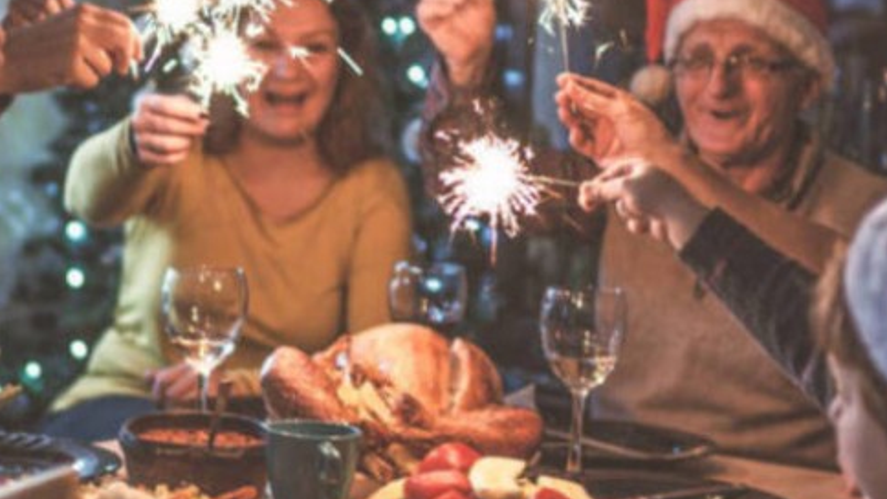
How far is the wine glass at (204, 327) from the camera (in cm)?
203.5
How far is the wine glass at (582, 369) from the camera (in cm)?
206.4
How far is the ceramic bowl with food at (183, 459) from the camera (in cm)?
184.5
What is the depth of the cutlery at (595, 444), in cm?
230.3
